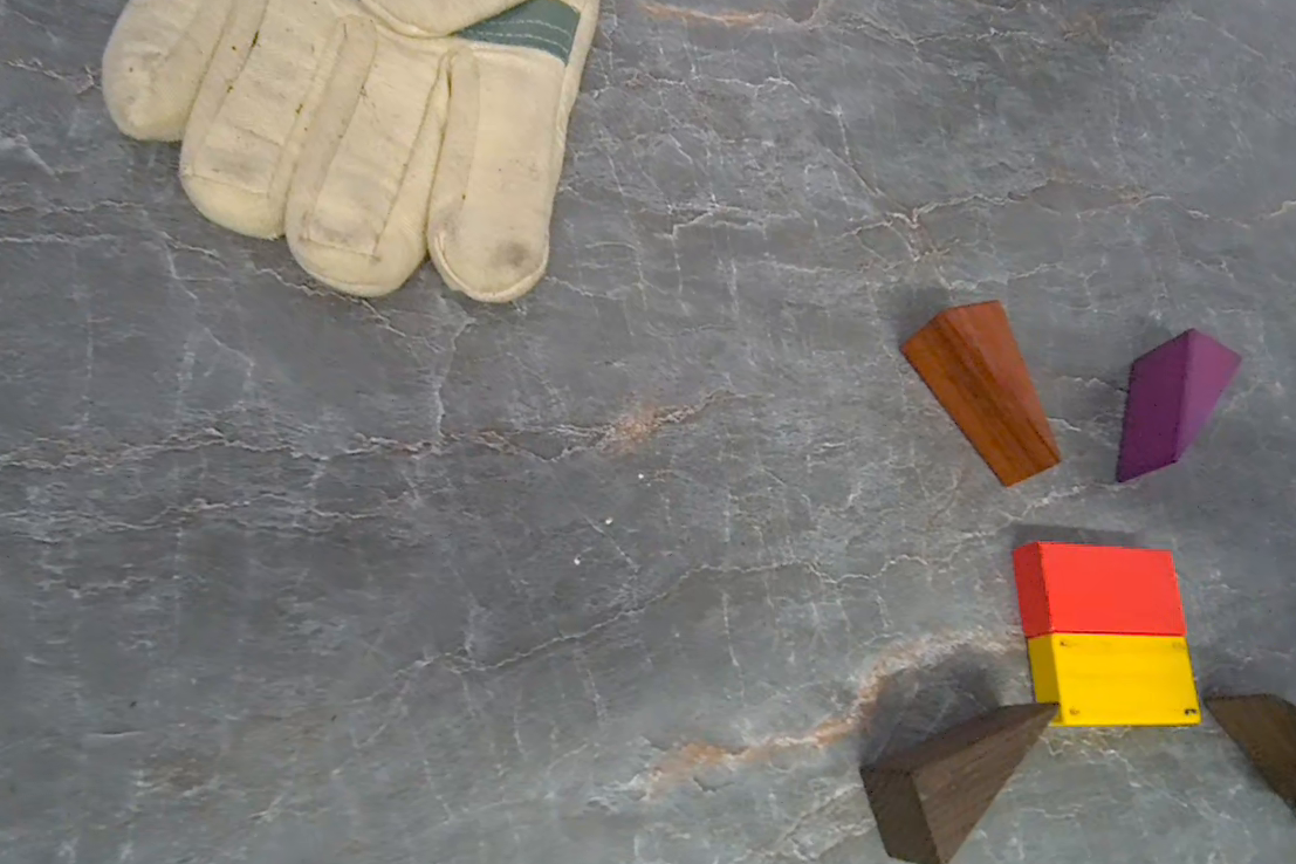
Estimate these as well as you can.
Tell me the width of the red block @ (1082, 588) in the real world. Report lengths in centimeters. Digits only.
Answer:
2.9
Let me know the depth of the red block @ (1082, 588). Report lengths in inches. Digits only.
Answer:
11.0
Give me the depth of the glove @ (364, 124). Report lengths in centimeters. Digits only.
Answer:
24.9
